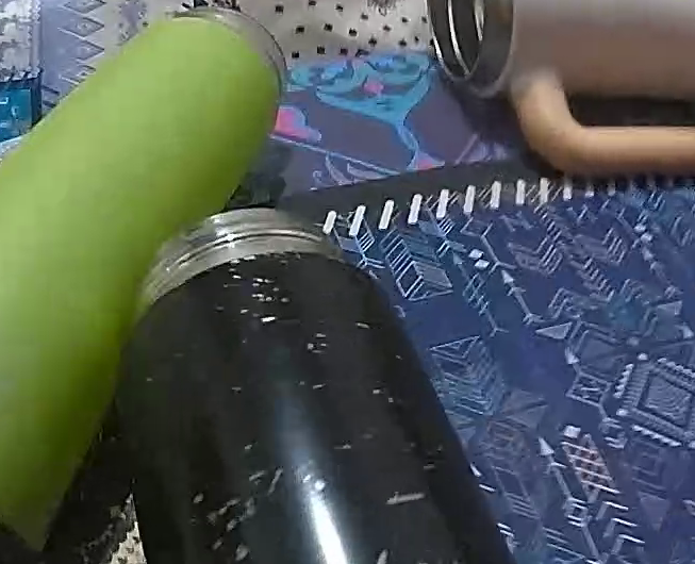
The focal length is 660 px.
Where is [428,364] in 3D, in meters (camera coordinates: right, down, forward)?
(0.022, 0.022, 0.175)

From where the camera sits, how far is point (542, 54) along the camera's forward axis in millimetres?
225

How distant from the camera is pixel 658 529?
0.463ft

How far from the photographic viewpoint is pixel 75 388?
128 mm

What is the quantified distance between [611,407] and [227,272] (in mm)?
109

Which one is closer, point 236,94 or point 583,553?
point 583,553

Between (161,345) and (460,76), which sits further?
(460,76)

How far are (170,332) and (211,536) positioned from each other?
1.59 inches

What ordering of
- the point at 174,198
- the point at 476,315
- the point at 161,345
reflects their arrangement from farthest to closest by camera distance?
the point at 476,315 > the point at 174,198 > the point at 161,345

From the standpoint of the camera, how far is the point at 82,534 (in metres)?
0.142

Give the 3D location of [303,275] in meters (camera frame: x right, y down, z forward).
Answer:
(-0.008, -0.001, 0.120)

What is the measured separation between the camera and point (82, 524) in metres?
0.144

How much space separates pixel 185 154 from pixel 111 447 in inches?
3.12

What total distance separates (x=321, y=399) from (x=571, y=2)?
0.608 ft

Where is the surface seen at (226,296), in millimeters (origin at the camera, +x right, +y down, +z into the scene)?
(-22, 2, 116)

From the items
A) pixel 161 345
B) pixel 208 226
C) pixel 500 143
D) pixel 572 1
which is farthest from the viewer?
pixel 500 143

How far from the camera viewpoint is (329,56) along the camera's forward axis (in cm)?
45.8

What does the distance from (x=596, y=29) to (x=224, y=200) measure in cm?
14.9

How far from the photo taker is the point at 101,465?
0.155 meters

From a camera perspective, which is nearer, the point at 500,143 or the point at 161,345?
the point at 161,345

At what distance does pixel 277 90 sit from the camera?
0.210 meters

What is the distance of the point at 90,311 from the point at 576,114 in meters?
0.201

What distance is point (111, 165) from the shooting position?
0.501 feet
